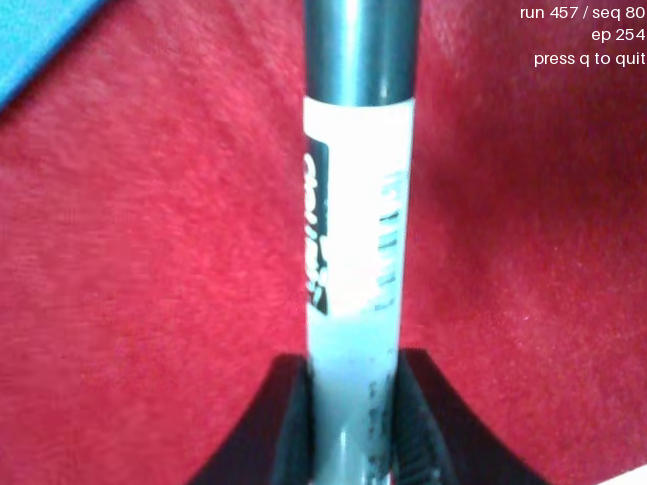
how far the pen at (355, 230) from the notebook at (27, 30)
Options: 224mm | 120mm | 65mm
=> 120mm
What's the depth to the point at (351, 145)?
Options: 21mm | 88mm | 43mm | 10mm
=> 88mm
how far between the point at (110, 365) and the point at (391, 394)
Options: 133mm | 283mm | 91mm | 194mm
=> 133mm
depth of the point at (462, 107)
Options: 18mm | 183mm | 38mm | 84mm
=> 183mm
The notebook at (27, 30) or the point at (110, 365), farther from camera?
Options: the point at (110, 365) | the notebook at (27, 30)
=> the point at (110, 365)
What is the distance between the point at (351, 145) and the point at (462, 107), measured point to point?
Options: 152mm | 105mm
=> 105mm
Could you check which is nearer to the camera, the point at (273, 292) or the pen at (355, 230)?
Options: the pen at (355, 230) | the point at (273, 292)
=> the pen at (355, 230)
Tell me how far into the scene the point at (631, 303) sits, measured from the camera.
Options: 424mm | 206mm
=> 206mm
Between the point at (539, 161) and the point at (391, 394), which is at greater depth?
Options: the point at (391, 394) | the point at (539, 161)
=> the point at (539, 161)
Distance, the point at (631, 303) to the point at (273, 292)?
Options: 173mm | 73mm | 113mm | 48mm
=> 113mm
